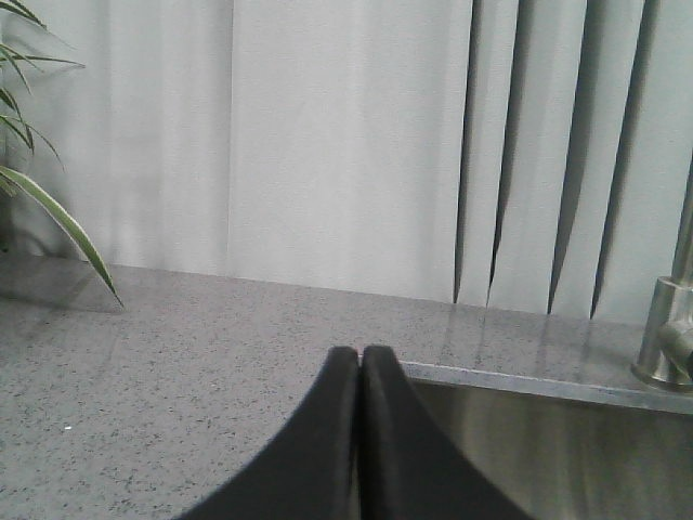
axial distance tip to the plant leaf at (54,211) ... 35.1cm.
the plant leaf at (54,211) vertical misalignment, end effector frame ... Down: 8.2cm.
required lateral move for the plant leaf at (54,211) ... Left.
